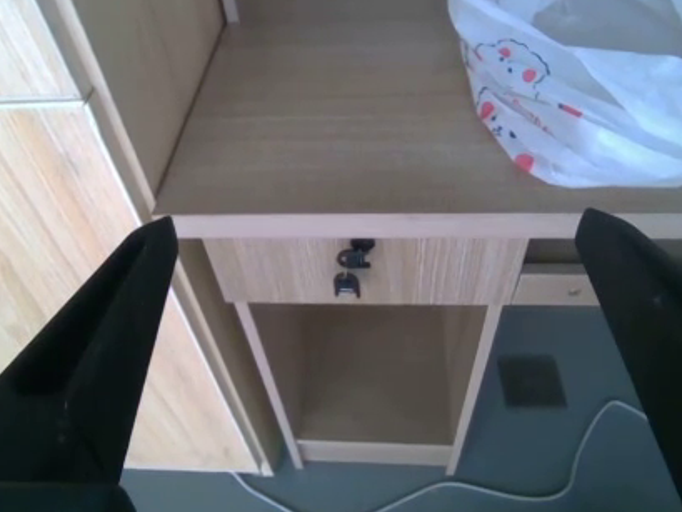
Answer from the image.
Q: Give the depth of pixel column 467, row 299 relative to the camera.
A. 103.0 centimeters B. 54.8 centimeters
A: B.
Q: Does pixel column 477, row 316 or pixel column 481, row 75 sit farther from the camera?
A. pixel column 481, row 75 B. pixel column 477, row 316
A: B.
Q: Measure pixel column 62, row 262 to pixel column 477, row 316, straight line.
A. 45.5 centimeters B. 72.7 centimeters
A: A.
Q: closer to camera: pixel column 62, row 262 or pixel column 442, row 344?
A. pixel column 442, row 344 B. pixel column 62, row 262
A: B.
